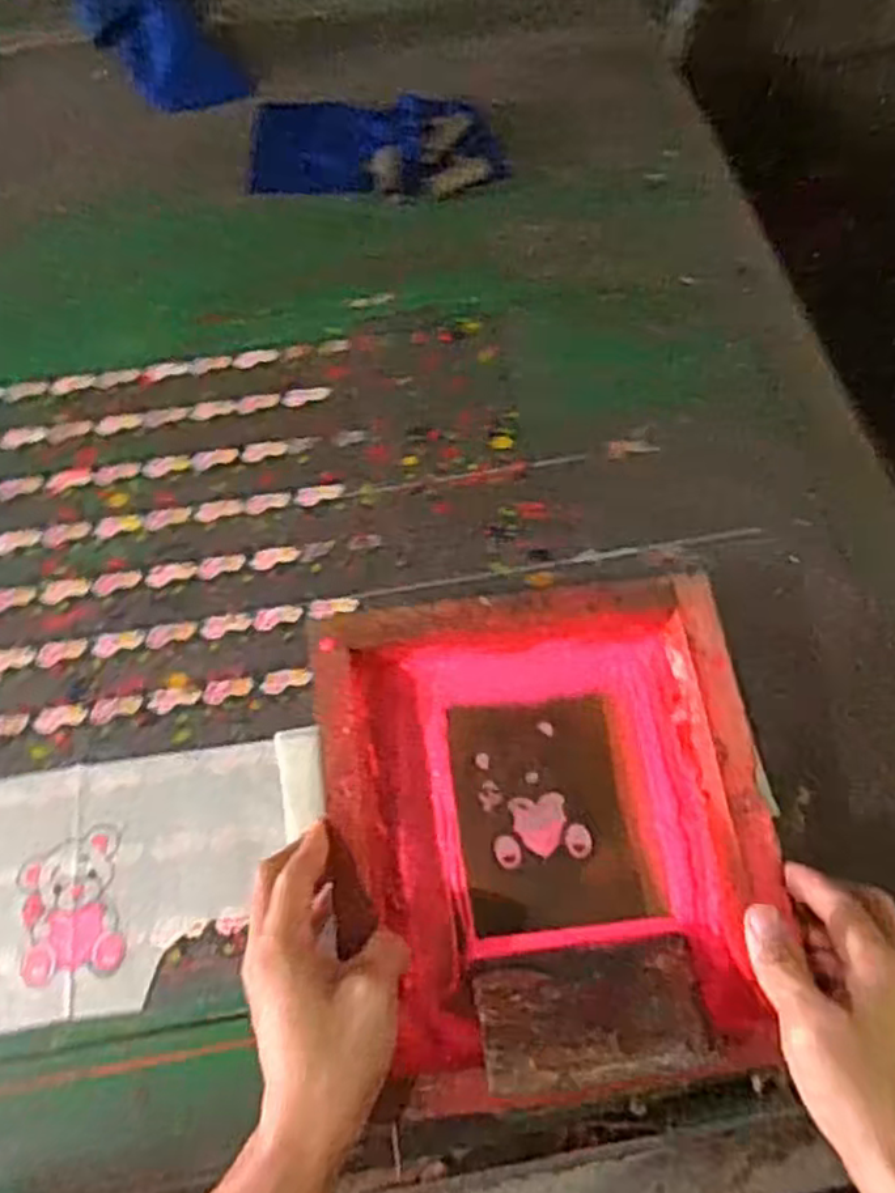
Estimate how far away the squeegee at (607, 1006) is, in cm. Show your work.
Opposite edges: (480, 1033), (701, 997)
Physical span ~ 11.4 cm
Apparent span = sqrt((701 - 480)**2 + (1033 - 997)**2) = 224 px
Focal length ~ 890 px
Distance from the camera = focal length * physical span / apparent span = 890 * 11.4 / 224 = 45.3 cm
